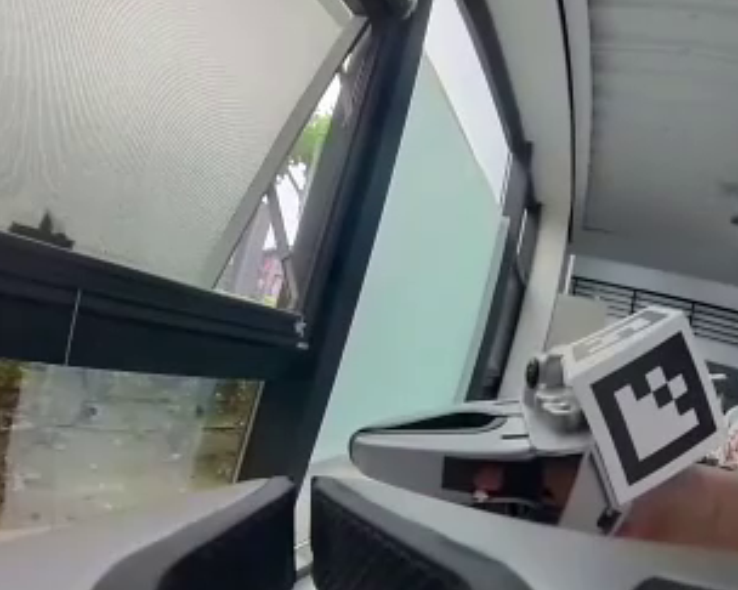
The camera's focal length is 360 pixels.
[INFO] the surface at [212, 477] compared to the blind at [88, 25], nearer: blind at [88, 25]
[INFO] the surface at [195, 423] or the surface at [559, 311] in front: surface at [195, 423]
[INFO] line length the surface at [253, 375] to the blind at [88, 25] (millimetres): 661
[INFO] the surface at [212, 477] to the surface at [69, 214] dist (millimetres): 633
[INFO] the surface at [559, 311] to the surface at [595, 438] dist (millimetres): 3293
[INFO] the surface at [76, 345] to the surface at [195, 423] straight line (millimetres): 426
